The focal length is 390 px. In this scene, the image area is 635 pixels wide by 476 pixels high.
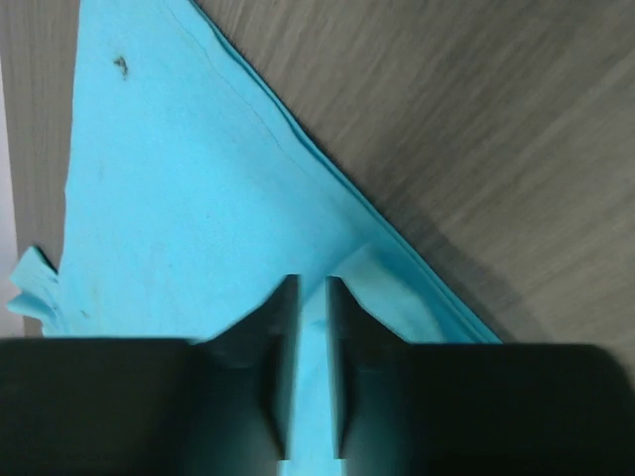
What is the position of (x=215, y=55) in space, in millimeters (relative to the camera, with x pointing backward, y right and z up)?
(-181, -48, 85)

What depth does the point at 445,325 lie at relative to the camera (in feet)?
0.566

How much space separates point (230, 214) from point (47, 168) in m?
0.221

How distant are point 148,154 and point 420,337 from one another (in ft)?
0.635

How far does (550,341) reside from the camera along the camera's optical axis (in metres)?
0.149

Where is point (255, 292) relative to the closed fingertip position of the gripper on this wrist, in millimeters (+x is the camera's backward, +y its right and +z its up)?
(-90, -36, -16)

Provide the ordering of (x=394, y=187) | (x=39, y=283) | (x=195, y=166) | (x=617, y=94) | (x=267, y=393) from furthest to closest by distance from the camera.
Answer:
1. (x=39, y=283)
2. (x=195, y=166)
3. (x=394, y=187)
4. (x=617, y=94)
5. (x=267, y=393)

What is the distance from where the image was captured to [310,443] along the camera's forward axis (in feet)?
0.916

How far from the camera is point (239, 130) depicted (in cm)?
19.2

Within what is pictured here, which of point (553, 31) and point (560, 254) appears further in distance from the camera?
point (560, 254)

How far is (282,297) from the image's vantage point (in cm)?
11.5

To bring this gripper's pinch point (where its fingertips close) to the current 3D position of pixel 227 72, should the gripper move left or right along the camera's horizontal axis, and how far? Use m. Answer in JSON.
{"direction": "left", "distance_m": 0.040}

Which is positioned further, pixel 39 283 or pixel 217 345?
pixel 39 283

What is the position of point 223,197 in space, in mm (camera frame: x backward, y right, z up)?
(-219, -54, 22)

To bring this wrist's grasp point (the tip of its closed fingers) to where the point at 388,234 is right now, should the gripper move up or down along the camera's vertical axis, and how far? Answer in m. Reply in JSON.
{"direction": "up", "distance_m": 0.019}

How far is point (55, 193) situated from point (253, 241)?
24.0cm

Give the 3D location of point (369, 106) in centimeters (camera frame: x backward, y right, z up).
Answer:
(-15.0, 2.0, 5.1)

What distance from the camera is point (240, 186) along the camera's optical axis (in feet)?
0.683

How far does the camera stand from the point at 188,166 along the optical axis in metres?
0.225

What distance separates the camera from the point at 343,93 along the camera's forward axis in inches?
6.06

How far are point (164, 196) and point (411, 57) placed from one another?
0.181 metres

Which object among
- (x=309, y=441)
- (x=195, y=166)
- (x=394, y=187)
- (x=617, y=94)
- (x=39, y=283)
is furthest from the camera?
(x=39, y=283)

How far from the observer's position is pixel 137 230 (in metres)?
0.289

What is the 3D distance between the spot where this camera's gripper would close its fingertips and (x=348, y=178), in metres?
0.051

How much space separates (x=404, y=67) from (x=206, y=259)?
0.567ft

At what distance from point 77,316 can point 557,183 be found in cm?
49.9

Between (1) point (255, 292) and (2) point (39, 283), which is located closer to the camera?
(1) point (255, 292)
